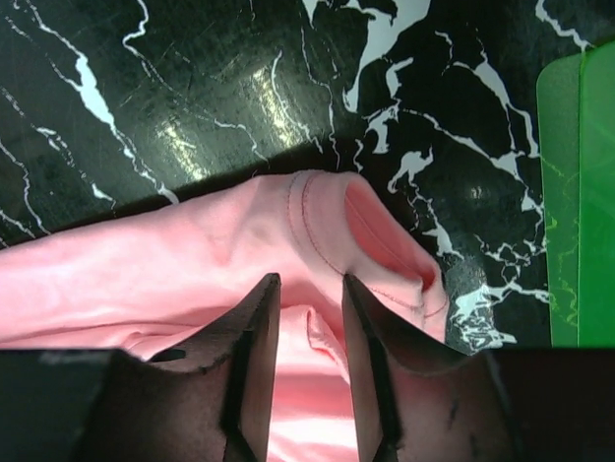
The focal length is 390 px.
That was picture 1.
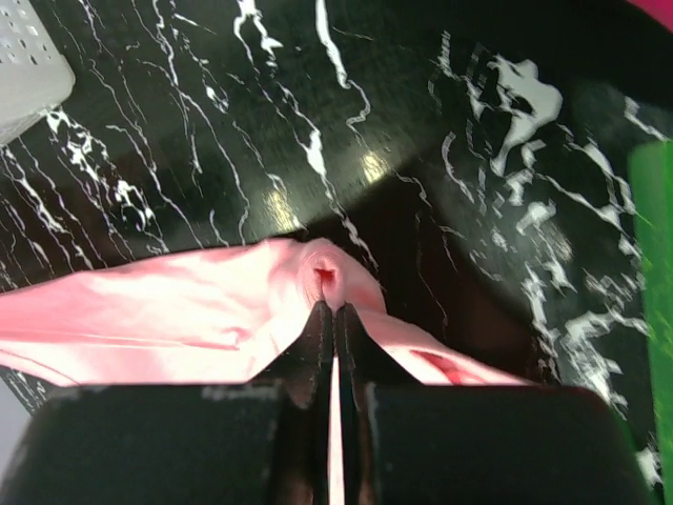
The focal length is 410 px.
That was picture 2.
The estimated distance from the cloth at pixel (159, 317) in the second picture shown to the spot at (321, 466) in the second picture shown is 36.8 cm.
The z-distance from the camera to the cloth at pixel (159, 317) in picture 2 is 38.8 cm.
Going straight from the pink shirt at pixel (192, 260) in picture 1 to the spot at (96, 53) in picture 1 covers 9.6 cm.
